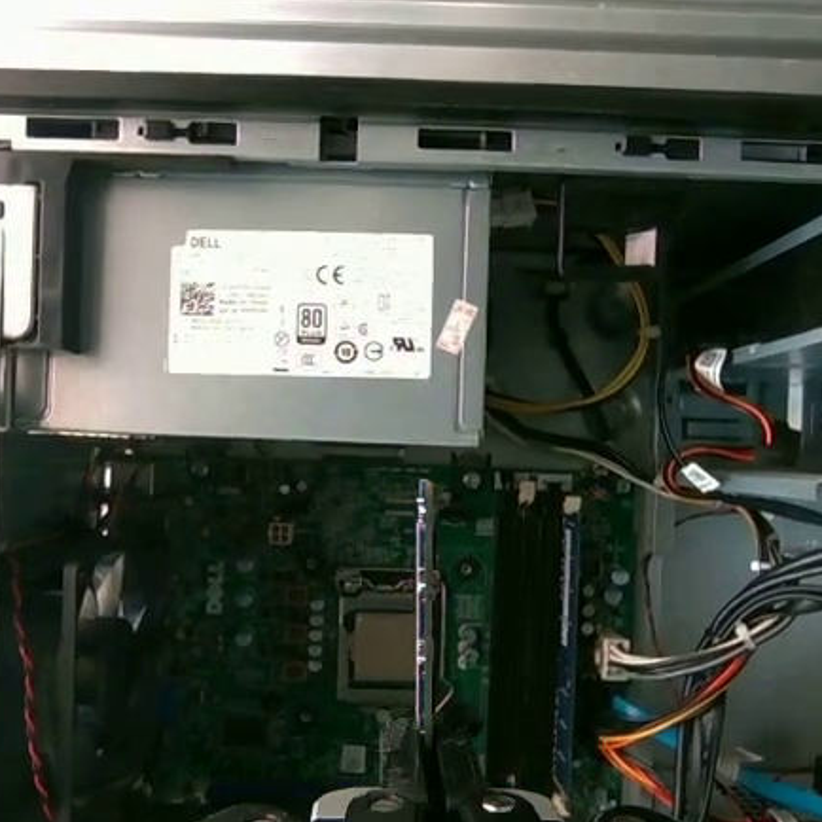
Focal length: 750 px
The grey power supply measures 7.7 centimeters across.
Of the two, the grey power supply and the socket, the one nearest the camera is the grey power supply.
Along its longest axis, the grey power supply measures 11.9 centimeters.
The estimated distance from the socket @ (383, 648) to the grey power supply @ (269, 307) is 19.5 centimeters.
